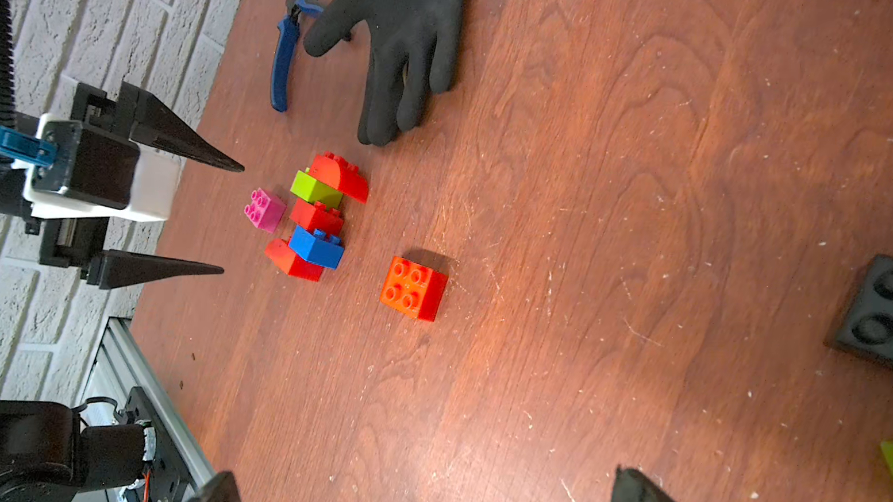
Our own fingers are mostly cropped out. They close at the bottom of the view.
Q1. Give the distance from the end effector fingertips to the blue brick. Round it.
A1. My estimate: 24 centimeters.

